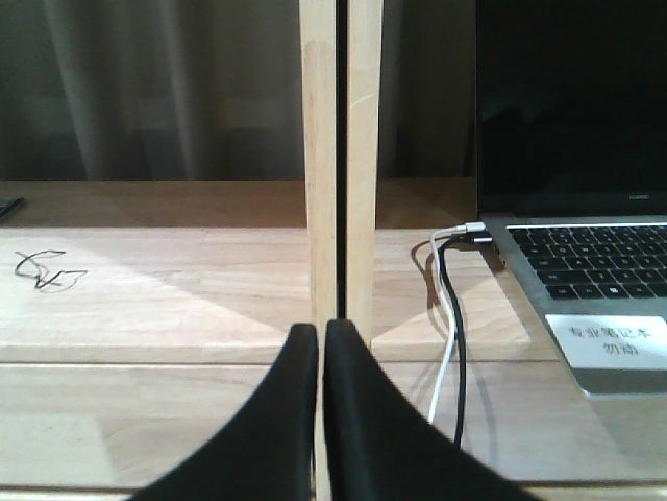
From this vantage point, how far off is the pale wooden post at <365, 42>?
Approx. 10.7 inches.
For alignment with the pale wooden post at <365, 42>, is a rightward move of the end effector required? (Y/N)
Y.
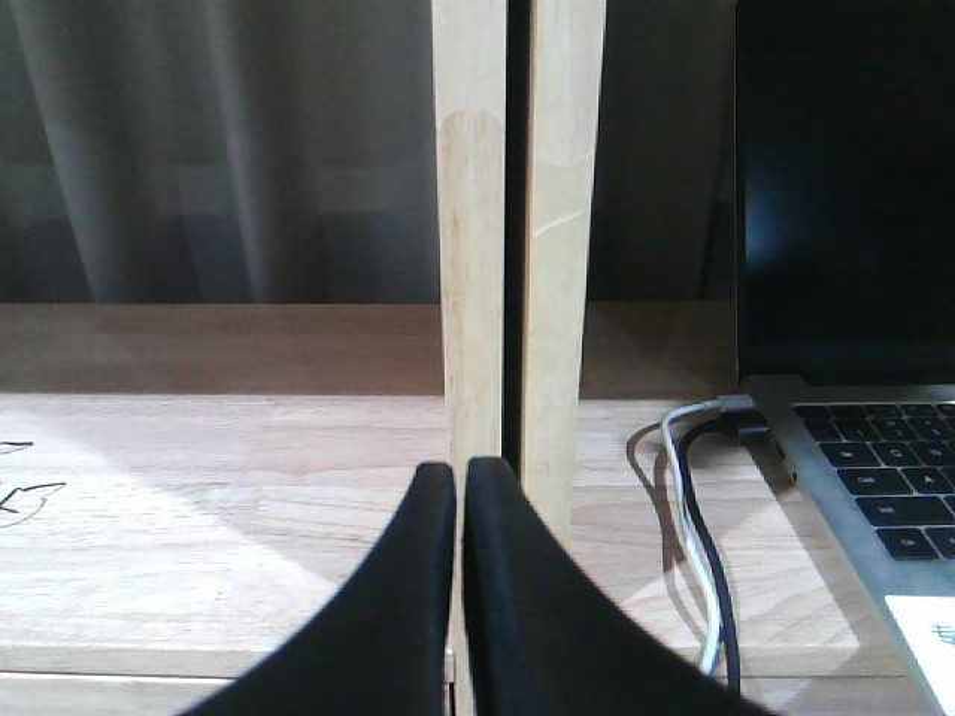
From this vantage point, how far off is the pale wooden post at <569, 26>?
Approx. 7.1 inches.
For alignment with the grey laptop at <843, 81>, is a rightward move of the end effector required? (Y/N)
Y.
